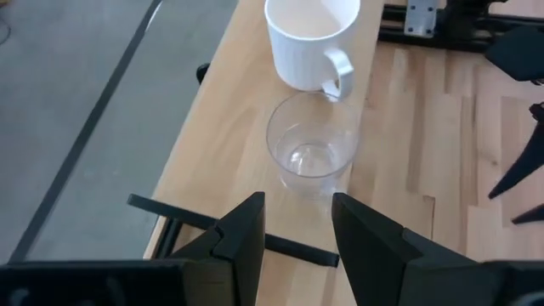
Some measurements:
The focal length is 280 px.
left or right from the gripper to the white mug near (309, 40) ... right
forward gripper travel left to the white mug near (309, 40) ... 6.2 in
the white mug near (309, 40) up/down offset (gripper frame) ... up by 2.7 in
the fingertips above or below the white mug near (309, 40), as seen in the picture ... below
